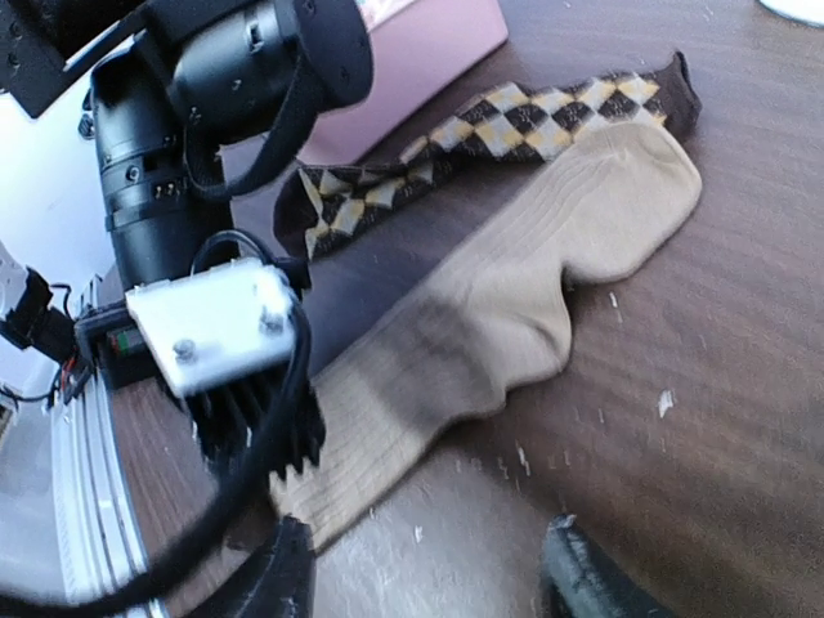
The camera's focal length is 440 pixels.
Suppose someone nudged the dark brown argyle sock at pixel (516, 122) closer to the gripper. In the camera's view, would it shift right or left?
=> Left
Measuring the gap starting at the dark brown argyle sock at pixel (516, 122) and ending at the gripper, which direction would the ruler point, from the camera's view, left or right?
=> Left
